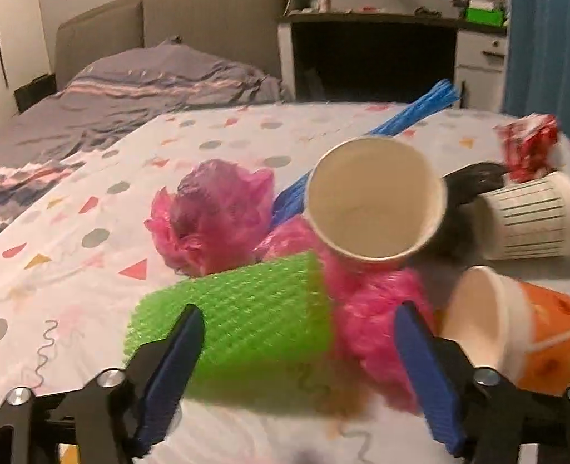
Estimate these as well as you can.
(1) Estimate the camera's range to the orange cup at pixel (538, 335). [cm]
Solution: Approximately 10.8 cm.
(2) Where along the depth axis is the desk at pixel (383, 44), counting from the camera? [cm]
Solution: Approximately 126.4 cm.
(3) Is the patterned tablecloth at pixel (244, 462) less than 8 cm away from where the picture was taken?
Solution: No.
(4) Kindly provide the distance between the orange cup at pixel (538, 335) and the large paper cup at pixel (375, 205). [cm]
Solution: Approximately 10.8 cm.
